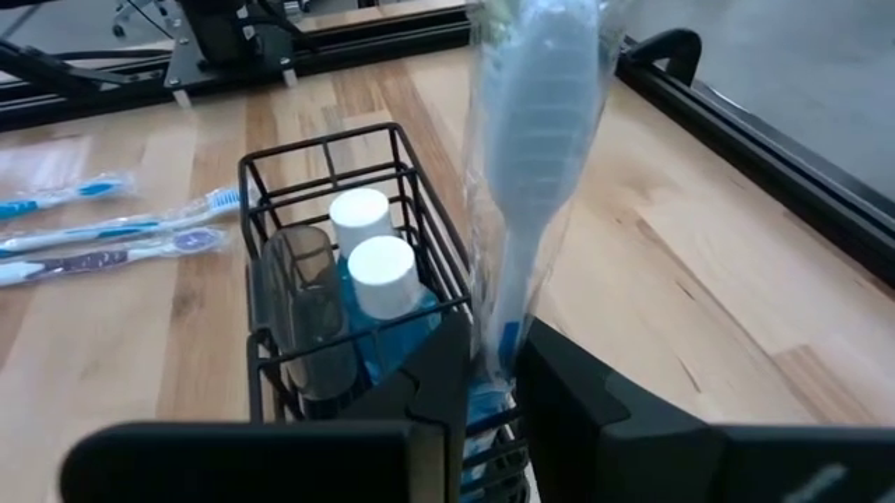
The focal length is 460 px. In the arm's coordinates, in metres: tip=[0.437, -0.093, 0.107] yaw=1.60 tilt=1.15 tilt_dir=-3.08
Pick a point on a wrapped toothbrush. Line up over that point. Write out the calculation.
Wrapped toothbrush: pixel (529, 154)
Spot straight below the gripper: (490, 496)
Offset right in the image ≈ 0.005 m
Offset up in the image ≈ -0.007 m, ignoring height (the point only appears above the landing spot because of the viewpoint)
Image right, in the arm's axes = (cos(yaw), sin(yaw)) = (cos(1.60), sin(1.60)) = (-0.029, 1.000)
Image up, in the arm's axes = (-sin(yaw), cos(yaw)) = (-1.000, -0.029)
Move = offset right · image right + offset up · image up = 0.005 · (-0.029, 1.000) + (-0.007) · (-1.000, -0.029) = (0.007, 0.005) m
Target = tip + move = (0.437, -0.093) + (0.007, 0.005) = (0.444, -0.088) m
Distance to move = √(0.007² + 0.005²) = 0.009 m
Lined up before the move (within 0.02 m)? 0.009 < 0.02, so yes
